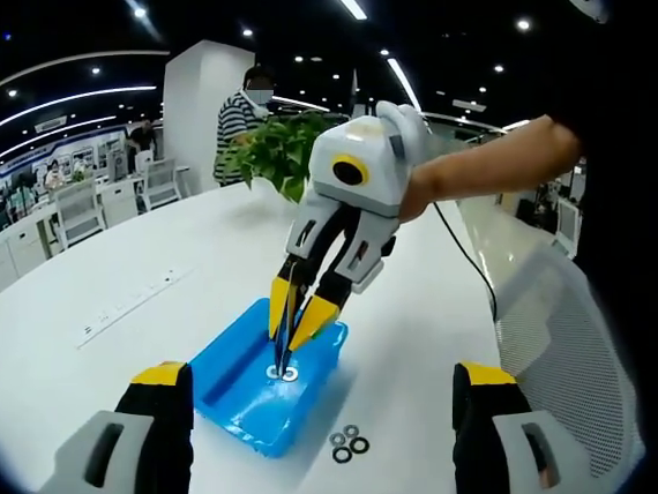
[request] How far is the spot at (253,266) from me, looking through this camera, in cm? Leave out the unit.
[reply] 48.3
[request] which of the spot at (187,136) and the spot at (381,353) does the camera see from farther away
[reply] spot at (187,136)
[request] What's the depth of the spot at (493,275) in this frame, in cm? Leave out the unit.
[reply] 202.0
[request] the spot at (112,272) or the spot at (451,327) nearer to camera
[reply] spot at (451,327)
